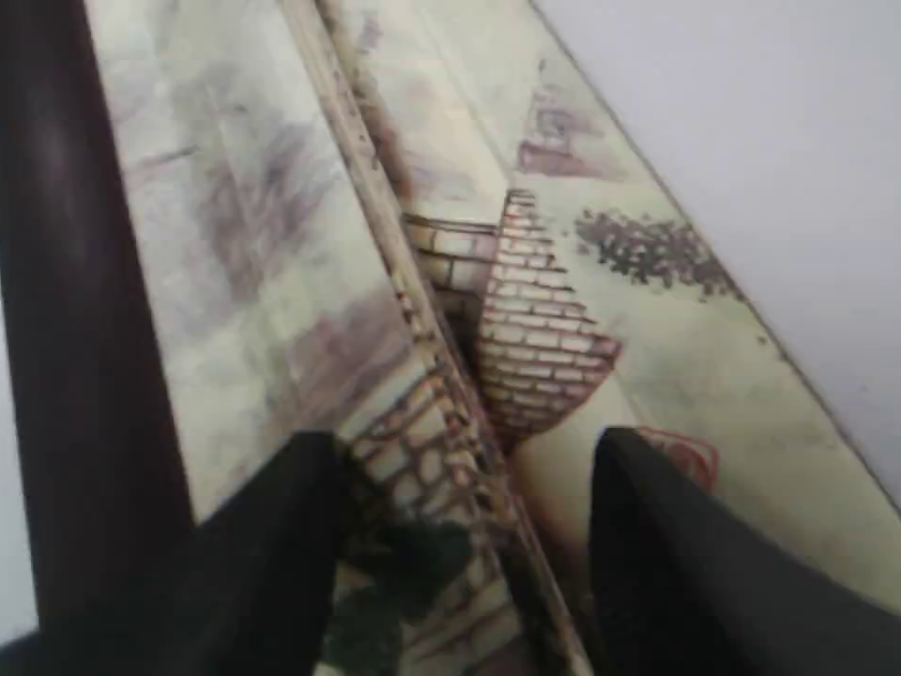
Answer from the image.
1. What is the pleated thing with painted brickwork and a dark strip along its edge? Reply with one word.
Fan
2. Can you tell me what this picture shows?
A close-up of a pale, pleated item painted with brick walls and dark smudges, lying on a whitish surface with the blurry black gripper tips in front.
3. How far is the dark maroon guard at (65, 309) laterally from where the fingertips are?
left: 5.9cm
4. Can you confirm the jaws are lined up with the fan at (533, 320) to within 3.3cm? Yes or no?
yes
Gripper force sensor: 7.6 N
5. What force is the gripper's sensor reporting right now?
7.6 N
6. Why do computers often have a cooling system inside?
It carries away the heat from parts like the processor so they don't overheat.
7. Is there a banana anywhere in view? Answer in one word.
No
